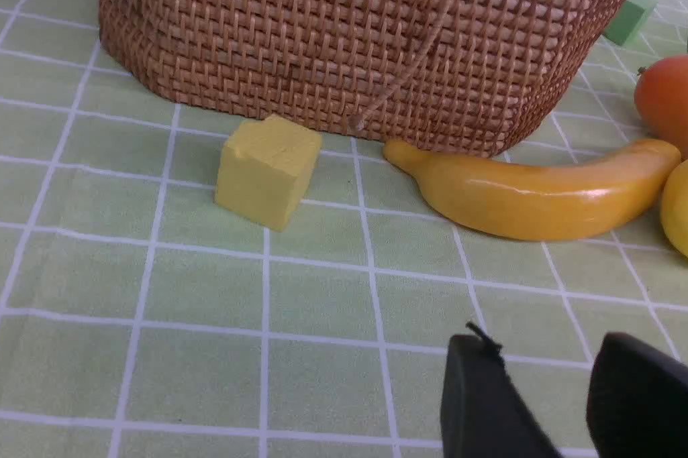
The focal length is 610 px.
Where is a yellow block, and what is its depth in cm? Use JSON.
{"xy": [269, 153], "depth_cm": 25.0}
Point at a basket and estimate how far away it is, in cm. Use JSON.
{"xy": [425, 60], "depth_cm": 28.1}
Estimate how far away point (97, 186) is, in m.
0.262
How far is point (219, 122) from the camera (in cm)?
31.3
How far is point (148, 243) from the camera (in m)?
0.248
